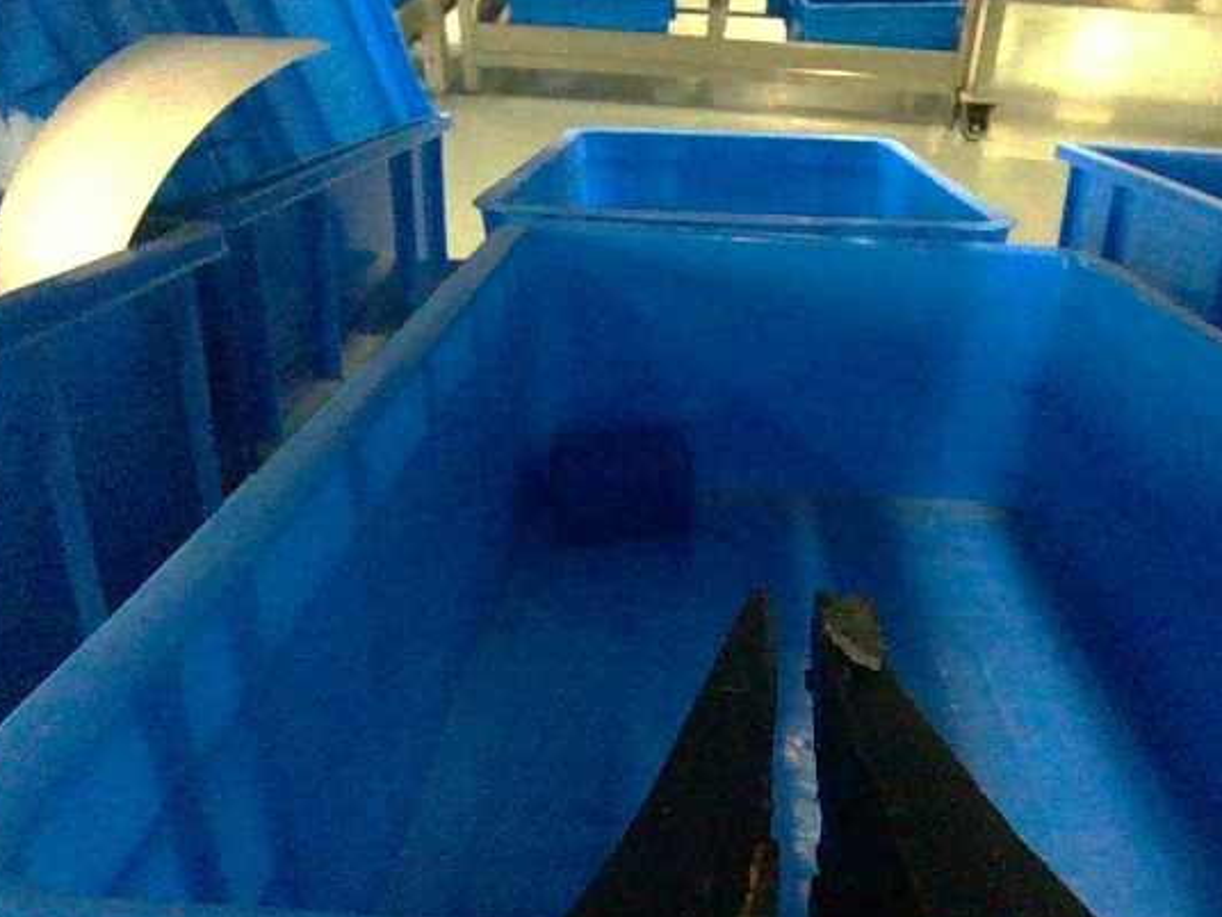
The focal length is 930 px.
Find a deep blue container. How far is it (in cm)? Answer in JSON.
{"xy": [799, 185], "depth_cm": 92.7}
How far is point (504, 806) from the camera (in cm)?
33.6
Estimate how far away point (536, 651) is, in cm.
41.4
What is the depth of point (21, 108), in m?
0.498
